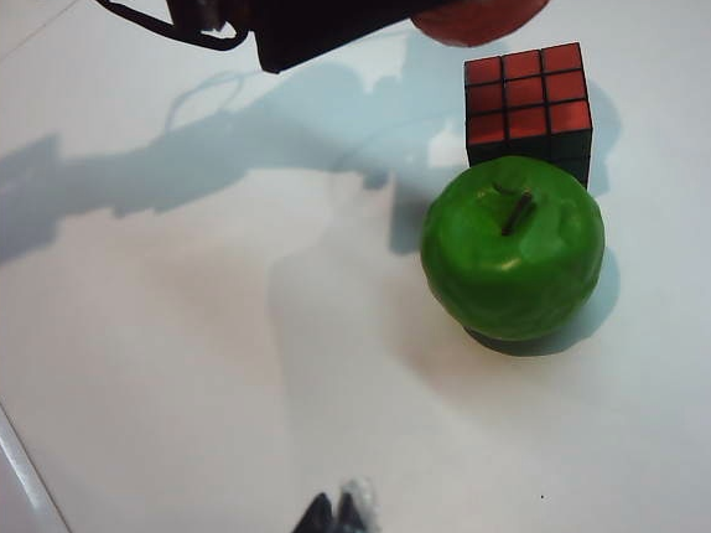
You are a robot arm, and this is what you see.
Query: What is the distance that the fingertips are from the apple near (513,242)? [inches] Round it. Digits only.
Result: 6
